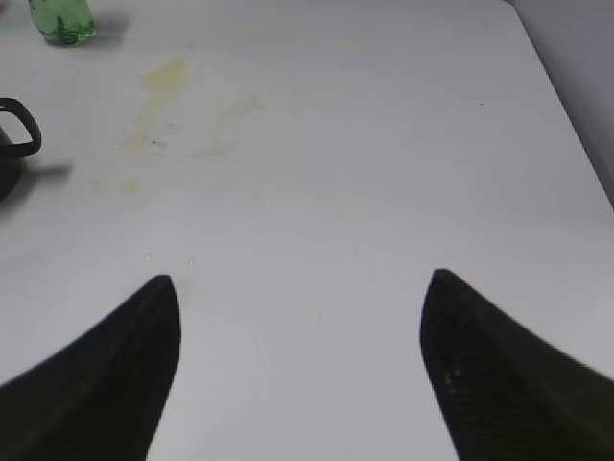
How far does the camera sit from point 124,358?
0.284ft

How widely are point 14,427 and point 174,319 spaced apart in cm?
5.4

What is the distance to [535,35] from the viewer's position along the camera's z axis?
0.57 meters

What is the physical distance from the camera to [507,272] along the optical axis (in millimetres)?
364

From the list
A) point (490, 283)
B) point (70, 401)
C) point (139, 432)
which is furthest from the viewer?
point (490, 283)

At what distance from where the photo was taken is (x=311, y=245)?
373 mm

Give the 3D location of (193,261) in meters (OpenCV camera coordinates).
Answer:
(-0.088, 0.037, 0.360)

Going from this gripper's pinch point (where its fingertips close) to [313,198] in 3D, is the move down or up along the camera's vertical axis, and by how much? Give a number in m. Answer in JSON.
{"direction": "up", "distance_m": 0.038}

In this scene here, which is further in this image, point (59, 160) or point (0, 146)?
point (59, 160)

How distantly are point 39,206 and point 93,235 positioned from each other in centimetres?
5.9

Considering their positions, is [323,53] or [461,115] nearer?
[461,115]

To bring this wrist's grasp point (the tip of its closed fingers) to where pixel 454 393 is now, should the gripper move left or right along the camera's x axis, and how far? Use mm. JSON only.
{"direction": "right", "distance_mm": 33}

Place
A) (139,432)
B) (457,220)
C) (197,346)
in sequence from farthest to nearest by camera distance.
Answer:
(457,220) → (197,346) → (139,432)

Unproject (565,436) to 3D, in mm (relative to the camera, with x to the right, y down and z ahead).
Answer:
(34, 29, 62)

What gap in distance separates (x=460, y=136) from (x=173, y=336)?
0.40 metres

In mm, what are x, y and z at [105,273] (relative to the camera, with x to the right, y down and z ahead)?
(-152, 45, 352)

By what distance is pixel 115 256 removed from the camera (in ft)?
1.18

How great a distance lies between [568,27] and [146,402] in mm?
573

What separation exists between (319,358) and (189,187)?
184 millimetres

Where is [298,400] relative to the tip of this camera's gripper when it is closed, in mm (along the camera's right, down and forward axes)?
(-5, 94, 179)

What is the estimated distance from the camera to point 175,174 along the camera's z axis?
0.41m

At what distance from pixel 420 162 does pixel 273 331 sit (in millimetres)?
208

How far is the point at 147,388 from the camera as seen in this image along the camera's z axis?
0.10 meters

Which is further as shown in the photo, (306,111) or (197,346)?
(306,111)

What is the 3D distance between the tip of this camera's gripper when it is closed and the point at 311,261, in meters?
0.24

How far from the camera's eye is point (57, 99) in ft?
1.54

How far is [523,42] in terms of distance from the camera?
0.55m
